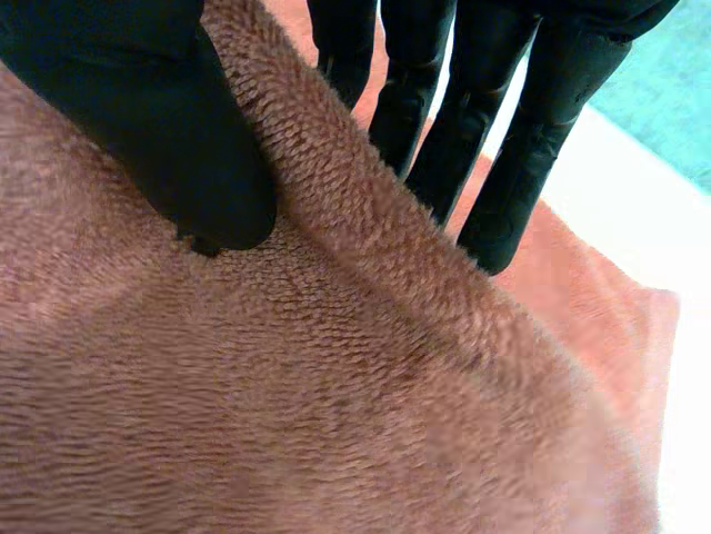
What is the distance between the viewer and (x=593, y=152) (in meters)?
0.44

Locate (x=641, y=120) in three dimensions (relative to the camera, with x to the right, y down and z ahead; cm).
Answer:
(38.2, -18.8, 57.1)

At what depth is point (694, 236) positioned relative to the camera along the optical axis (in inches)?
15.75

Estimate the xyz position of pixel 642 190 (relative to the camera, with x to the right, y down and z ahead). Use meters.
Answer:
(0.284, -0.071, 0.423)

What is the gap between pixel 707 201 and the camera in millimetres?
522

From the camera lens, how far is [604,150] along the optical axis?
0.46 metres

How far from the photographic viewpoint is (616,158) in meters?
0.46

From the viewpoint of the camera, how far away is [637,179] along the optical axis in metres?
0.44

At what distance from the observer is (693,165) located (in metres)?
0.56

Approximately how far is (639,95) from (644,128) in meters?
0.04

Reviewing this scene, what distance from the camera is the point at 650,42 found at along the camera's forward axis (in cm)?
53.7

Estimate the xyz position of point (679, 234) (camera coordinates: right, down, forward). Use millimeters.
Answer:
(289, -26, 382)

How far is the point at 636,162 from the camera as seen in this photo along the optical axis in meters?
0.49
